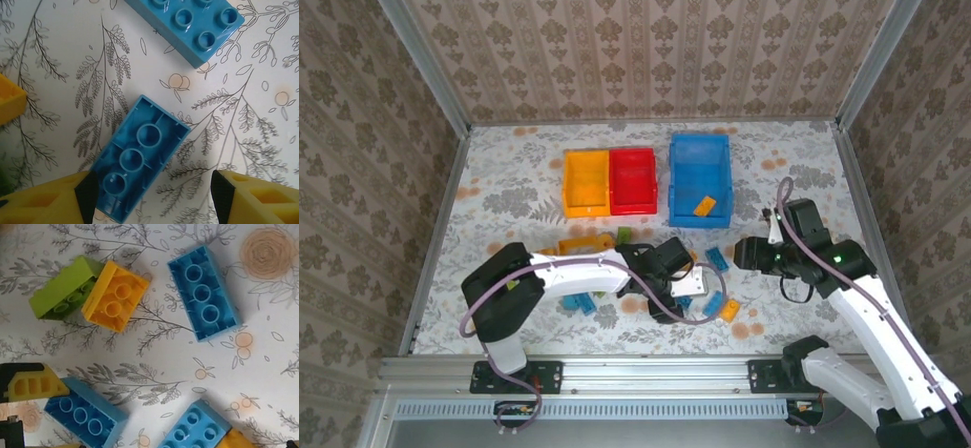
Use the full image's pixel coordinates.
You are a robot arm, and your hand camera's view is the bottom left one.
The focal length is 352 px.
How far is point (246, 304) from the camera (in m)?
0.261
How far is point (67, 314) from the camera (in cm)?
30.9
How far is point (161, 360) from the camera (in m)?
0.282
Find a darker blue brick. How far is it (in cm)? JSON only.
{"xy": [202, 292], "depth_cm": 25.6}
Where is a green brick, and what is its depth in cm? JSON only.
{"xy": [67, 287], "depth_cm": 27.8}
